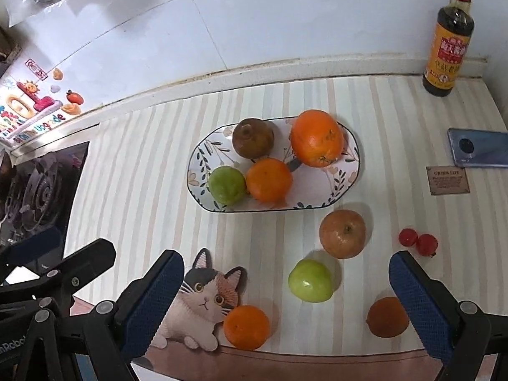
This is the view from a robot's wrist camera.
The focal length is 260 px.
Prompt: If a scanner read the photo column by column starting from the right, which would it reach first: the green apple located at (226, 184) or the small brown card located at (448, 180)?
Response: the small brown card

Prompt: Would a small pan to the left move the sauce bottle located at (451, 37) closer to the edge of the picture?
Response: yes

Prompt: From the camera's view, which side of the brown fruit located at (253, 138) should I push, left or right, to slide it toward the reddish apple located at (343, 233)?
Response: left

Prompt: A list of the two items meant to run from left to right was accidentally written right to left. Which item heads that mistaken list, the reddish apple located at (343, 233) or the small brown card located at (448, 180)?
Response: the small brown card

